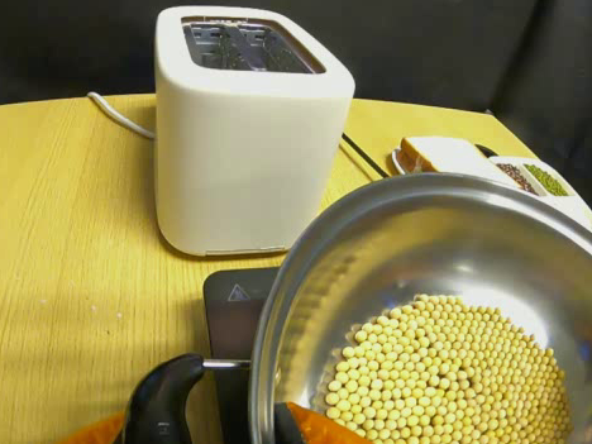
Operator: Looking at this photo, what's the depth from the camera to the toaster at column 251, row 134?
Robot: 23.8 cm
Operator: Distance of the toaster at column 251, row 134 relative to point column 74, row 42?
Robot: 48.3 cm
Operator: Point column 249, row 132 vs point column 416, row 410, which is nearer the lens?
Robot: point column 416, row 410
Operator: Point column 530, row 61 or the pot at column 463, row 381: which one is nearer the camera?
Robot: the pot at column 463, row 381
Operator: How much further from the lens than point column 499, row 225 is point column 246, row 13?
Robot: 9.6 cm
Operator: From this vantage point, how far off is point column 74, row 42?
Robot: 50.9 cm
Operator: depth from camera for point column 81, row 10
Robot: 47.5 cm
